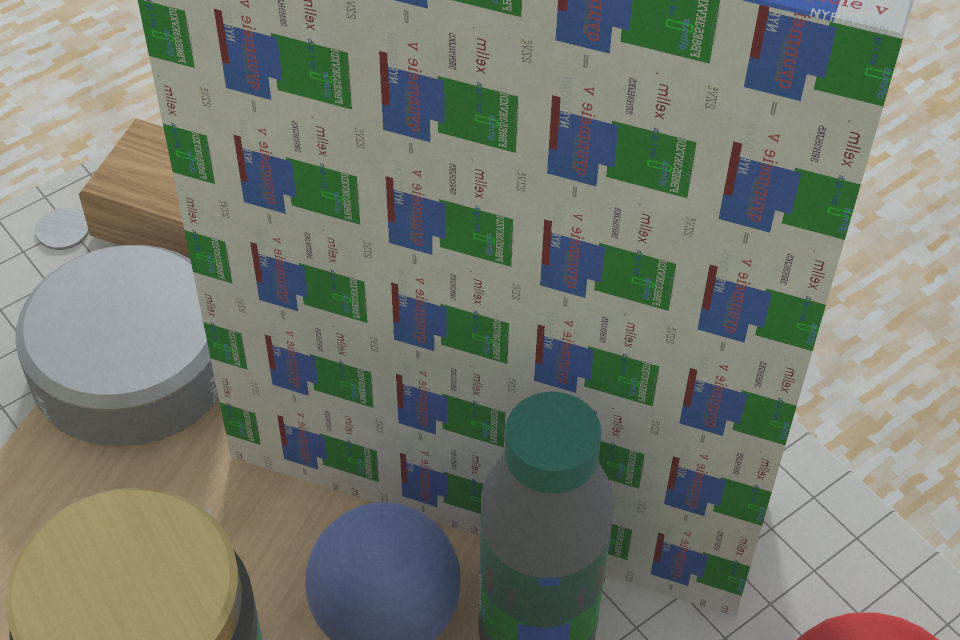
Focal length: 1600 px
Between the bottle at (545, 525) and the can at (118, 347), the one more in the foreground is the bottle.
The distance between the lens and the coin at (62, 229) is 72.3 centimeters.
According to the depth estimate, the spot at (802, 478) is 64.7 centimeters from the camera.
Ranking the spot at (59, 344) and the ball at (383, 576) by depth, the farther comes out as the spot at (59, 344).
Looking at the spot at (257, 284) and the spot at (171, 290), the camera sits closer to the spot at (257, 284).
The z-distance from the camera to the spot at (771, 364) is 48.7 centimeters.
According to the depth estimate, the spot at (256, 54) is 46.1 centimeters from the camera.
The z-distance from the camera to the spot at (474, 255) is 49.6 centimeters.
